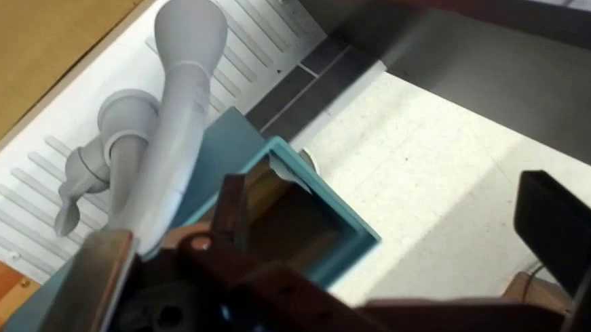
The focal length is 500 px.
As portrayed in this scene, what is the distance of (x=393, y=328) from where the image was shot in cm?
8.6

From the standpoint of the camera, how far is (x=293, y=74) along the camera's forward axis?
39.0 centimetres

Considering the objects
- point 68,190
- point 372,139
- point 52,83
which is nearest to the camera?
point 68,190

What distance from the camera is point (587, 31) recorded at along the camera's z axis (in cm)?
12.2

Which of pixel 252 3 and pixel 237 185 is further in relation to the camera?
pixel 252 3

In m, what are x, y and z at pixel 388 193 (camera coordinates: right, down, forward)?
(0.210, 0.061, 1.130)

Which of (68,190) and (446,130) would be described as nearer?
(68,190)

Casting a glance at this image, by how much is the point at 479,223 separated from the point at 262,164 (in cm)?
108.6

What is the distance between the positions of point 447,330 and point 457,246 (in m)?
1.222

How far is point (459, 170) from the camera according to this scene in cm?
114.2

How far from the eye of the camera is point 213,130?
0.349 meters

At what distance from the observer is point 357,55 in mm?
341

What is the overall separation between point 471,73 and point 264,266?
0.139 metres

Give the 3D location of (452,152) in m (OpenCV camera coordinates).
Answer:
(0.354, -0.032, 1.116)

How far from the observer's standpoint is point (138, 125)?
12.58 inches

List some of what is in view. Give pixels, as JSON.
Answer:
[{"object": "faucet", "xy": [182, 101]}]

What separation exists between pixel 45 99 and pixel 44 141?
65 millimetres

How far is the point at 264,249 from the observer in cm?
31.2
